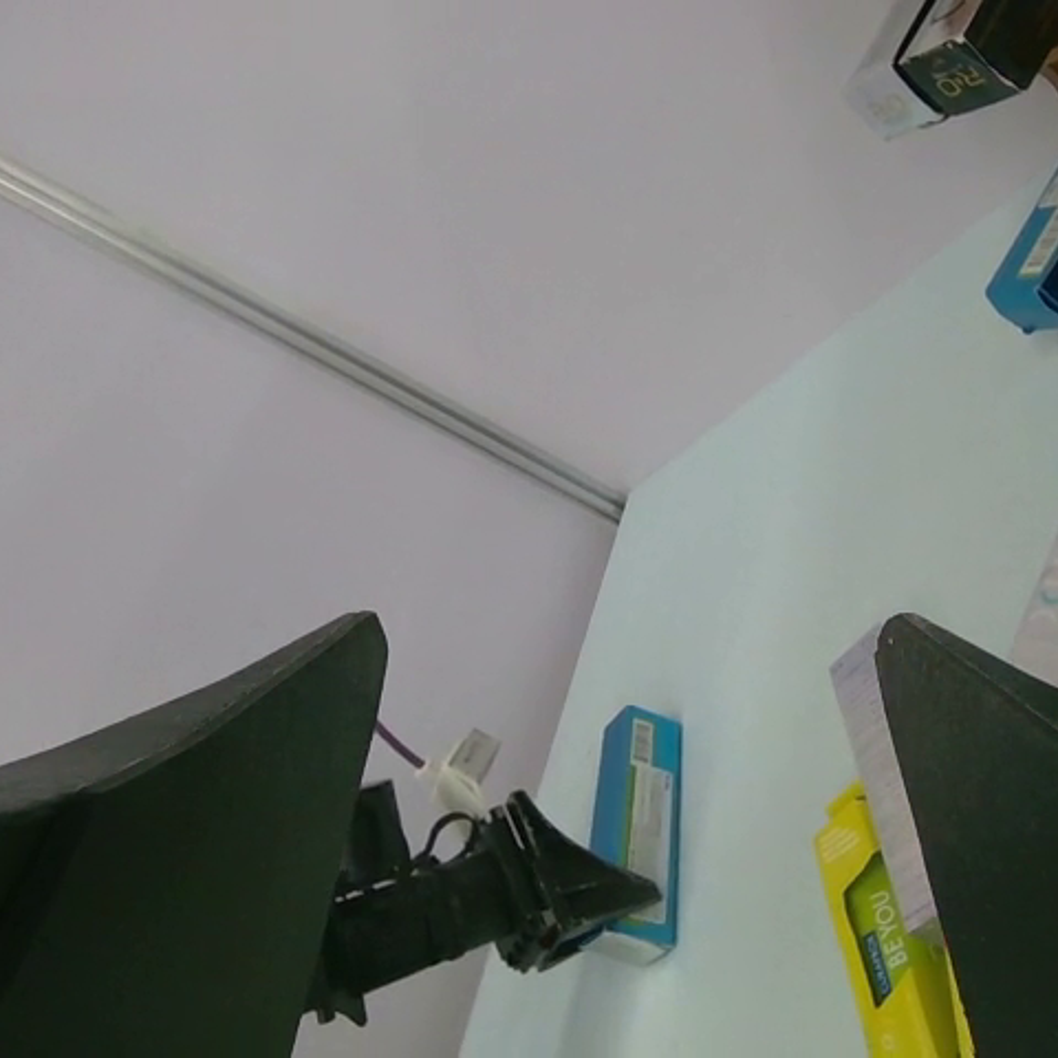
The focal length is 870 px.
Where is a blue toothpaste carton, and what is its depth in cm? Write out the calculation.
Location: (638, 781)
Opposite edges: (632, 959), (639, 708)
Apparent size = sqrt((639 - 632)**2 + (959 - 708)**2) = 251 px
Actual size ~ 18.9 cm
Distance from the camera = focal length * actual size / apparent size = 870 * 18.9 / 251 = 65.5 cm
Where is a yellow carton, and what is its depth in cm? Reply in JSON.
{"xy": [898, 970], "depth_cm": 37.7}
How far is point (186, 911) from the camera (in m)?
0.085
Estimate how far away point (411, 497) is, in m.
1.008
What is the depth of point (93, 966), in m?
0.071
